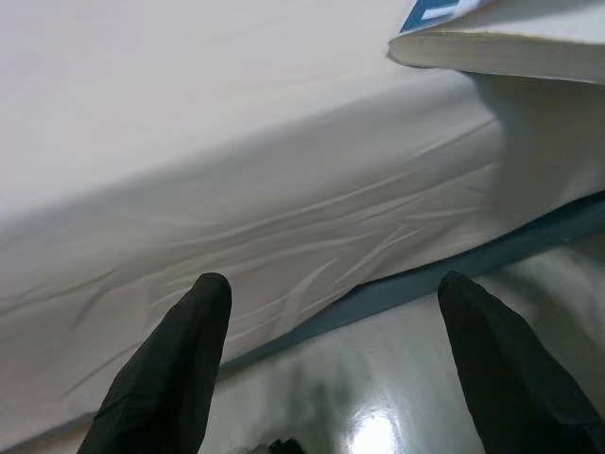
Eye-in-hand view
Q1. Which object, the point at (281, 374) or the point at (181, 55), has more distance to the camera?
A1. The point at (281, 374).

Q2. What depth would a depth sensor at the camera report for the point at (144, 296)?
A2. 22 centimeters.

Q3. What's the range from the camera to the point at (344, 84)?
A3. 18 centimeters.

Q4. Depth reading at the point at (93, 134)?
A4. 18 centimeters.

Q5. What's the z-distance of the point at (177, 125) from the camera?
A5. 18 centimeters.

